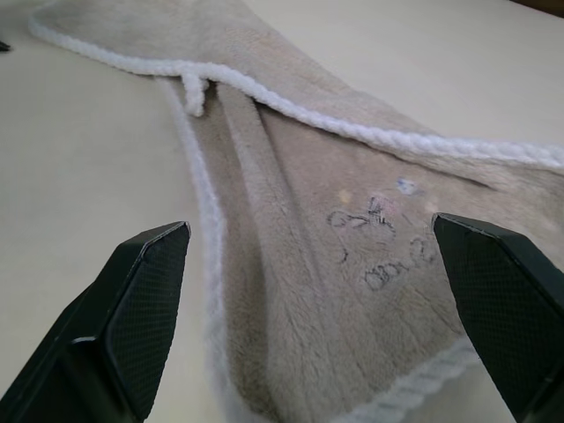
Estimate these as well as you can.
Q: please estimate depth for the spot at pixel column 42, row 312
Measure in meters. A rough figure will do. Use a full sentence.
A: The camera is separated from the spot at pixel column 42, row 312 by 0.14 m.
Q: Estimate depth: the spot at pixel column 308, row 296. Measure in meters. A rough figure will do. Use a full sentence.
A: The spot at pixel column 308, row 296 appears at a camera distance of 0.14 m.
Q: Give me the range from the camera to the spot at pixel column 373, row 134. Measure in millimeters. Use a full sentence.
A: The camera is separated from the spot at pixel column 373, row 134 by 201 mm.
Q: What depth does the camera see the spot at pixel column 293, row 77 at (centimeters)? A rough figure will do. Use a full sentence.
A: In camera coordinates, the spot at pixel column 293, row 77 has a depth of 24 cm.
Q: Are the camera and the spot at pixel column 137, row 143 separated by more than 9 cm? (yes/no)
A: Yes.
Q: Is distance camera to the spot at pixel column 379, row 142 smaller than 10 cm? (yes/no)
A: No.
